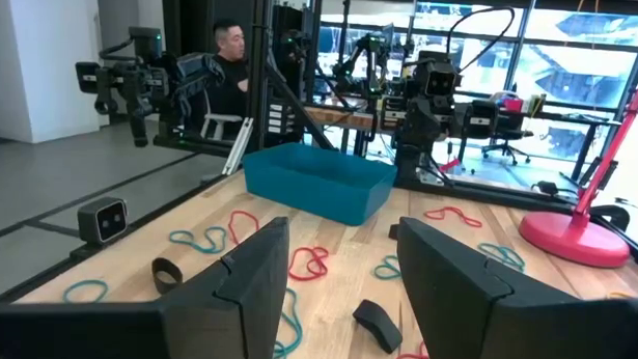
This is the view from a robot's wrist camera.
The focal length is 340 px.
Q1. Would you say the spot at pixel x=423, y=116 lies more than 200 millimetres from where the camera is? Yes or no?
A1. Yes.

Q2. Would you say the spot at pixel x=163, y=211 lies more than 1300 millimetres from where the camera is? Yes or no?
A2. No.

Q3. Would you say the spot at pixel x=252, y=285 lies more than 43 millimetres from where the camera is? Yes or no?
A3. Yes.

